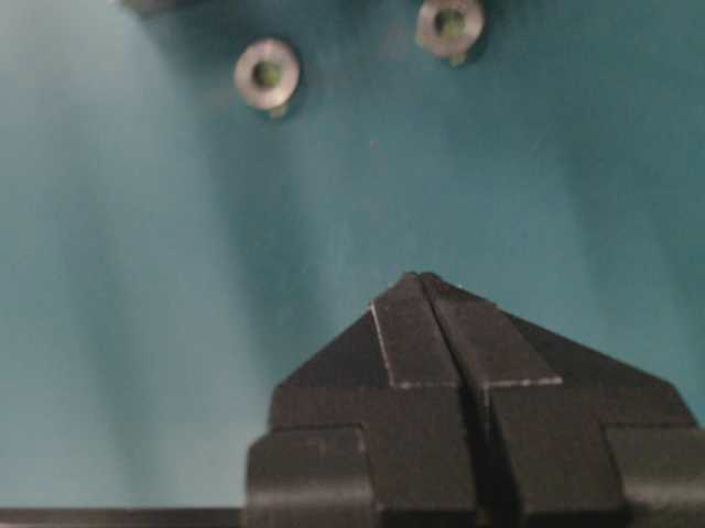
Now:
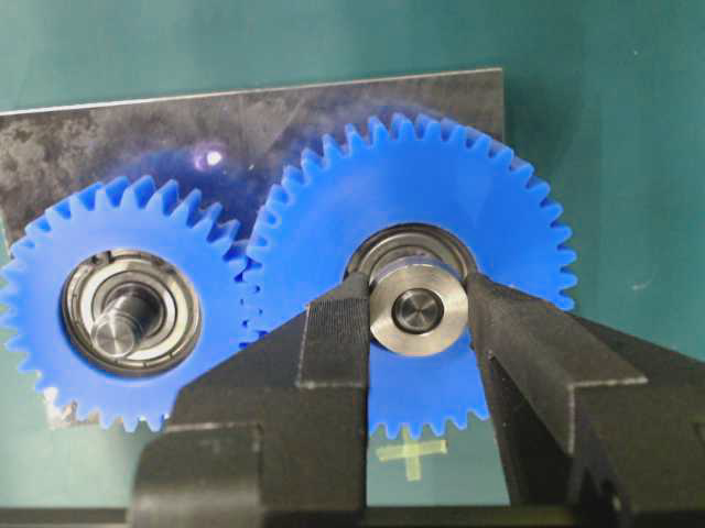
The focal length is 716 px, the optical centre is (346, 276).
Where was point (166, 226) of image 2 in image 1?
out of view
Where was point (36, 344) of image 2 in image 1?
out of view
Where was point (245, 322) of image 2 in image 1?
out of view
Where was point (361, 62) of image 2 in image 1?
out of view
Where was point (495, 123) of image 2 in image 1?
out of view
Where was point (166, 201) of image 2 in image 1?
out of view
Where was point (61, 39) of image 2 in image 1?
out of view
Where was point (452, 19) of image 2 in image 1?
out of view
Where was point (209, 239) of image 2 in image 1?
out of view
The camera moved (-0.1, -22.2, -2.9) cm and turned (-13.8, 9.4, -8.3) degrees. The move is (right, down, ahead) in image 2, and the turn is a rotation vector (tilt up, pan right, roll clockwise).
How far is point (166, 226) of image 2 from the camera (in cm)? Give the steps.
Match in image 1: out of view, so can't triangulate
Depth ≈ 17.5 cm
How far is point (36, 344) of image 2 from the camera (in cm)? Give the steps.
Match in image 1: out of view, so can't triangulate
Depth ≈ 18.3 cm
